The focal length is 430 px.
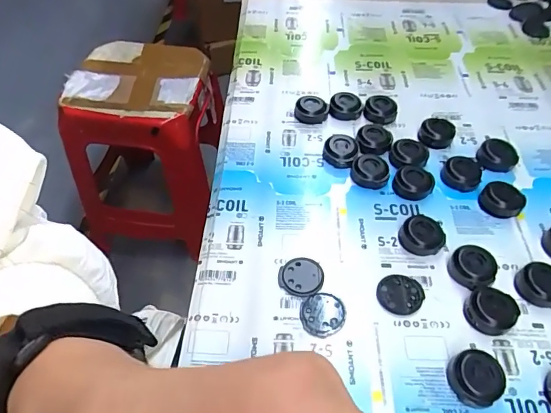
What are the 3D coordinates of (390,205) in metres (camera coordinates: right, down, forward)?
(0.091, -0.001, 0.340)

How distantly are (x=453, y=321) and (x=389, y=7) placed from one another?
1.331 ft

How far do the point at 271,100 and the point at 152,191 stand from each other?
1.074 metres

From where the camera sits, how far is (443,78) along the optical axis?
0.439 metres

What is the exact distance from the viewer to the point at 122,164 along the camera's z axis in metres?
1.351

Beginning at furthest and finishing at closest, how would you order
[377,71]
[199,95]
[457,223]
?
1. [199,95]
2. [377,71]
3. [457,223]

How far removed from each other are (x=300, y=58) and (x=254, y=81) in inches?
2.51

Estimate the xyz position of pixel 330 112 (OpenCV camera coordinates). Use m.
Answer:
(0.052, -0.088, 0.404)

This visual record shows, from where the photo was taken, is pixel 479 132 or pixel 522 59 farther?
pixel 522 59

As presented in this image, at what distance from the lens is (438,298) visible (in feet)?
0.950

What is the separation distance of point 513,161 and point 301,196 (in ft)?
0.592

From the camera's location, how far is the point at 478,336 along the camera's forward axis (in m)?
0.272

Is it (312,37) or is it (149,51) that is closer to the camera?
(312,37)

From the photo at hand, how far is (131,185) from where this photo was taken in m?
1.388

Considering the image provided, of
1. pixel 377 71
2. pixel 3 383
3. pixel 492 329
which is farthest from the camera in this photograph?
pixel 377 71

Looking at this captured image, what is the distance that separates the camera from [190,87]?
908 millimetres

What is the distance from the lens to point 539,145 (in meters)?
0.380

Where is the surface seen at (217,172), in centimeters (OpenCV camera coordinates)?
(-4.8, -2.9, 36.2)

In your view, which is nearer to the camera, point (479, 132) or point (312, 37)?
point (479, 132)

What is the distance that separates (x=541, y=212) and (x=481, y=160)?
6.0 cm

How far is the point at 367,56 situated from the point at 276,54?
99mm

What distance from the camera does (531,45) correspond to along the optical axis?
47.9cm

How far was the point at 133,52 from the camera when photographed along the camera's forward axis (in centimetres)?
98.7
